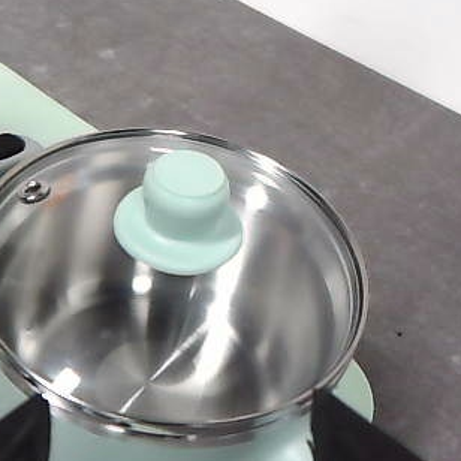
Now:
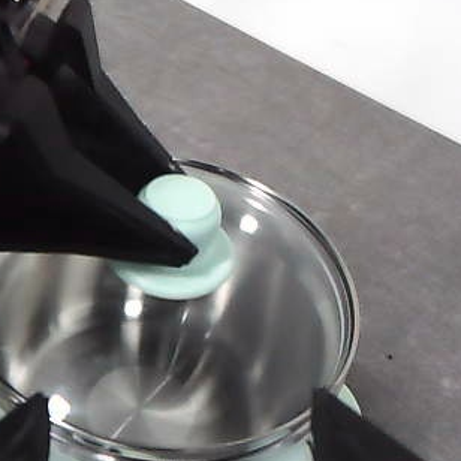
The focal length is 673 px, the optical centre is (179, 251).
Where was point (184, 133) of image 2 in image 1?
[191, 110]
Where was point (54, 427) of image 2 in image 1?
[63, 400]
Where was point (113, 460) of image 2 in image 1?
[122, 431]
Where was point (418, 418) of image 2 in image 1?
[428, 394]
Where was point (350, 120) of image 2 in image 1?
[360, 96]
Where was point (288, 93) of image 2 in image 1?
[296, 69]
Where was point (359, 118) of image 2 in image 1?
[369, 94]
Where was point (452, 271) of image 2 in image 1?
out of view
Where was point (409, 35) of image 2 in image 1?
[420, 8]
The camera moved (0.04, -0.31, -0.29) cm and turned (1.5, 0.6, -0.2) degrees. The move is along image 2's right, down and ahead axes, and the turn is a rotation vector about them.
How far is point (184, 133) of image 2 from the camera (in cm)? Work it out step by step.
In image 1: (191, 110)
Lens distortion: small
Without the rotation = (191, 110) rotated by (-1.5, -0.6, 0.2) degrees = (184, 128)
Shift in y = 128 − 133 = -5 px, too small to triangulate
Depth ≈ 60.8 cm
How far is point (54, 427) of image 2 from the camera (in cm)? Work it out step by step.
In image 1: (63, 400)
Lens distortion: small
Without the rotation = (63, 400) rotated by (-1.5, -0.6, 0.2) degrees = (54, 418)
Shift in y = 418 − 427 = -9 px, too small to triangulate
Depth ≈ 21.9 cm
